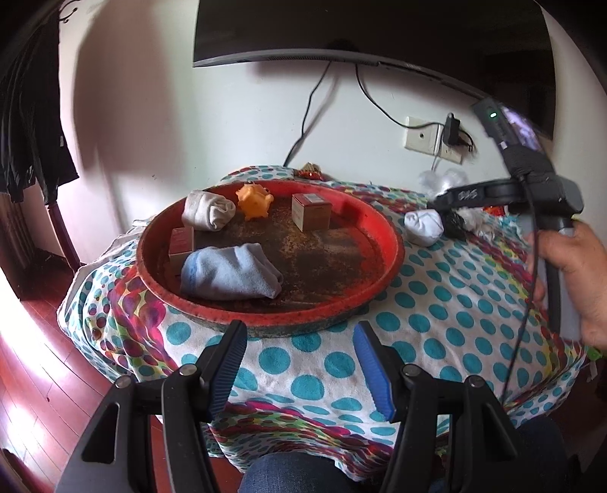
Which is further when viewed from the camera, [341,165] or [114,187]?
[114,187]

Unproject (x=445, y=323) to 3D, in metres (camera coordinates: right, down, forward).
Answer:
(0.154, 0.065, 0.205)

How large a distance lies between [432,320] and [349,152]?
46.8cm

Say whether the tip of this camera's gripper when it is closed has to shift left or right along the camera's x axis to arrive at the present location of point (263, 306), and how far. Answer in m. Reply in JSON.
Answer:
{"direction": "left", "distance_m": 0.034}

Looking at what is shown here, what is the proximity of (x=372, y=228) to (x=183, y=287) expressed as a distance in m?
0.269

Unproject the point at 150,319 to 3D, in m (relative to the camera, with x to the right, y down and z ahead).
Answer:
(-0.144, 0.056, 0.188)

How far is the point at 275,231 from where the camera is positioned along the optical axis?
1.100 feet

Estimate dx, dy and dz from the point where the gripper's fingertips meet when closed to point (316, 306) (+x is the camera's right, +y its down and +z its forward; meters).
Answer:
(0.017, 0.008, 0.091)

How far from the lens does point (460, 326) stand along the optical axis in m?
0.201

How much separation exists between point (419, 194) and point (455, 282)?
1.239ft

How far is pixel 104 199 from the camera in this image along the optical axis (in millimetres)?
710

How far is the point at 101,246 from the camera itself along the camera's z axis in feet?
2.875

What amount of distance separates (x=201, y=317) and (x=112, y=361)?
1.187 feet

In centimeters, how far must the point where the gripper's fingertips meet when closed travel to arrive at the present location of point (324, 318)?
3.7

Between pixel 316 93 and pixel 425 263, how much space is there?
0.461 m

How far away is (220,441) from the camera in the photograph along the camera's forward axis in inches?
9.59

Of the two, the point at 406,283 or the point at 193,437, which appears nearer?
the point at 193,437

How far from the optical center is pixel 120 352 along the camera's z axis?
0.270 metres

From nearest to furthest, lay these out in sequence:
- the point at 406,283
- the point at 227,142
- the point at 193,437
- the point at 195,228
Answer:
the point at 193,437 → the point at 406,283 → the point at 195,228 → the point at 227,142

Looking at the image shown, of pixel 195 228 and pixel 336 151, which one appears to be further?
pixel 336 151

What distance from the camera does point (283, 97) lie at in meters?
0.471

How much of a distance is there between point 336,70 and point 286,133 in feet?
0.695

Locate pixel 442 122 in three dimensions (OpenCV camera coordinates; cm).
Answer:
(36.5, -35.6, 43.2)

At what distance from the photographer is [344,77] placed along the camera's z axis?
0.421 metres

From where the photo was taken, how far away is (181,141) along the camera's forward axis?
56.0 centimetres

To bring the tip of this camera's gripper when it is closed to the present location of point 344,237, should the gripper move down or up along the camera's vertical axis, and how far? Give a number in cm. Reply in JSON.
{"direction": "up", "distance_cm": 7.1}

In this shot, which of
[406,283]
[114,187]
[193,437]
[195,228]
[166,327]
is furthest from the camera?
[114,187]
